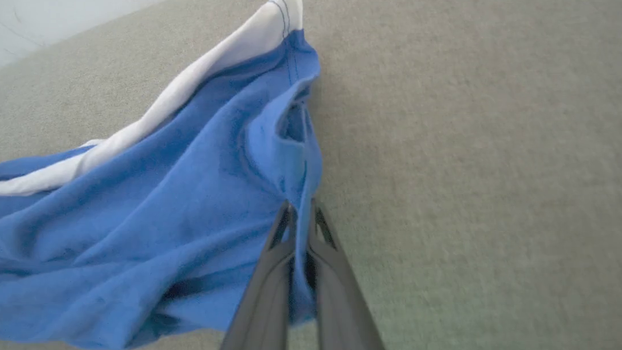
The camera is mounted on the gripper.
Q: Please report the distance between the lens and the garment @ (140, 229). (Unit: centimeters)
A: 12.7
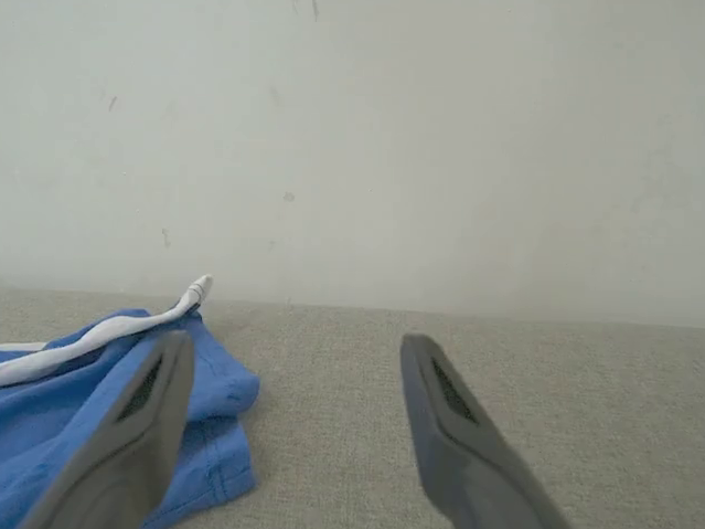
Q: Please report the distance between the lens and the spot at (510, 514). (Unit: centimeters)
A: 7.2
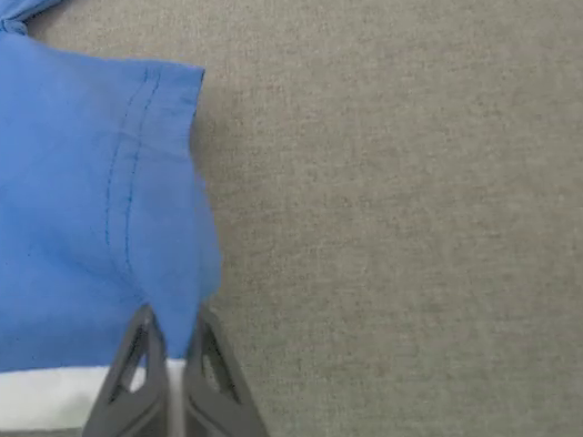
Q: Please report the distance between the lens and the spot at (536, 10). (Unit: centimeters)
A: 23.6
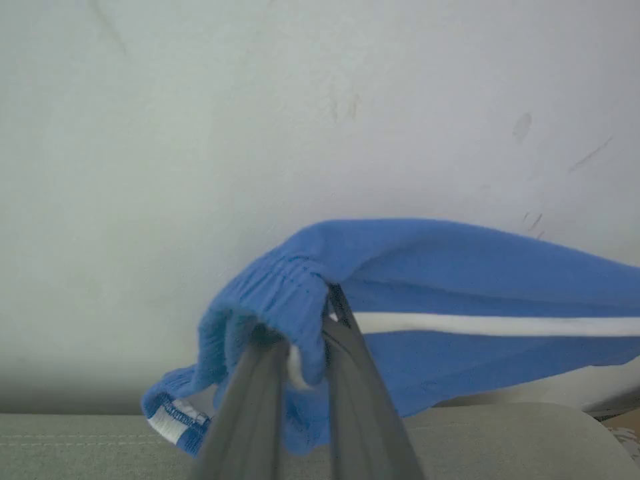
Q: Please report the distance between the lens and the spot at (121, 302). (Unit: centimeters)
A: 23.6
